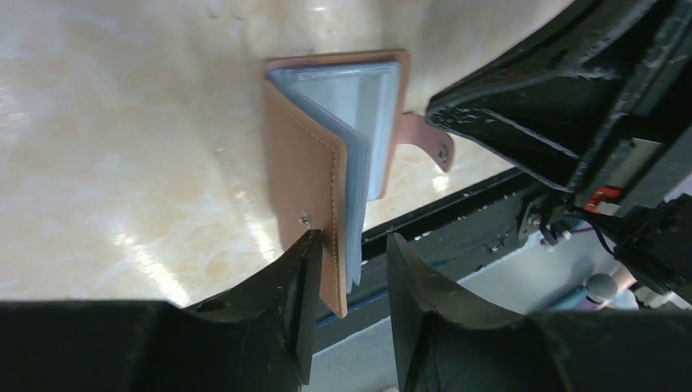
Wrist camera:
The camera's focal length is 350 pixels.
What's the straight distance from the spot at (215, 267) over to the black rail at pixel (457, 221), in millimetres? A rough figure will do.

approx. 217 mm

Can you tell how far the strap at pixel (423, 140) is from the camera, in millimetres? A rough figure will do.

approx. 230 mm

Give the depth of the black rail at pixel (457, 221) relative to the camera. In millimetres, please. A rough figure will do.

approx. 334 mm

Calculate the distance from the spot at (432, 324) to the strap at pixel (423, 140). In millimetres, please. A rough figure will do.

approx. 181 mm

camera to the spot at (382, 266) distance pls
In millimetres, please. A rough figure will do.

approx. 327 mm

